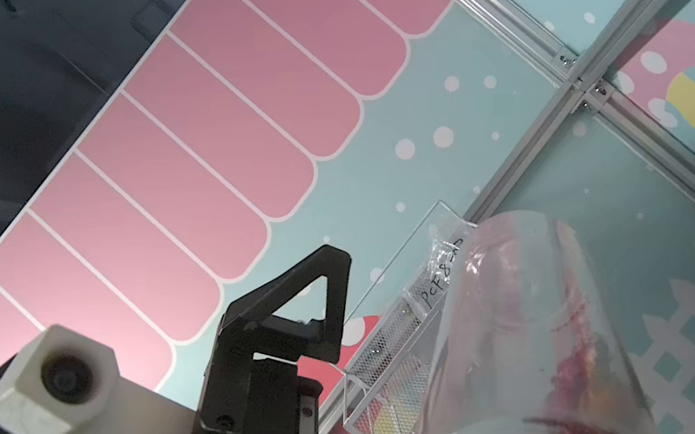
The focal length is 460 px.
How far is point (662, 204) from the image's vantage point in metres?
0.580

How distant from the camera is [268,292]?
24.6 cm

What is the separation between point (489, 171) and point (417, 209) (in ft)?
0.370

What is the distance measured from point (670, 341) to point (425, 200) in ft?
1.270

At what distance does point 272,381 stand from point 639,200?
57.4 cm

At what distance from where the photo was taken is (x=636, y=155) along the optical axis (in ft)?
1.943

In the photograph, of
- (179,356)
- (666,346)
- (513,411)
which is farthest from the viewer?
(179,356)

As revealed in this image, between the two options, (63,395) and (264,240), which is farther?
(264,240)

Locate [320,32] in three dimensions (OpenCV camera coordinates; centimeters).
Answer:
(-3.2, -24.4, 68.5)

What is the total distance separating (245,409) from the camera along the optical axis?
22.1 centimetres

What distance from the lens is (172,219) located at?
696 mm

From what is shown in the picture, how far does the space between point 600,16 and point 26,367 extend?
592 millimetres

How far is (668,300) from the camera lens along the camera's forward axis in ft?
1.859

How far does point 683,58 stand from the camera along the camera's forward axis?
46.0 cm

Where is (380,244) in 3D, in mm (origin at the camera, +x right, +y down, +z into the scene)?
(50, 36, 639)

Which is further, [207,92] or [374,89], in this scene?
[207,92]

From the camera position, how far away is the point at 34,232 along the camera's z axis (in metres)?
0.728

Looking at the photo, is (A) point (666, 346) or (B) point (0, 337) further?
(B) point (0, 337)

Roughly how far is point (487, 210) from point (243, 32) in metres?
0.423

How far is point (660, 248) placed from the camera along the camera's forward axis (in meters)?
0.575

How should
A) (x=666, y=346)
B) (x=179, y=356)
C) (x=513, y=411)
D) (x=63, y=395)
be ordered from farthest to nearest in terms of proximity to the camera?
1. (x=179, y=356)
2. (x=666, y=346)
3. (x=63, y=395)
4. (x=513, y=411)

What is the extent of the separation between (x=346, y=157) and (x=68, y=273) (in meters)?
0.424

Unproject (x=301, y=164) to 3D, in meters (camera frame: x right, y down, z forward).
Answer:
(-0.058, -0.068, 0.672)
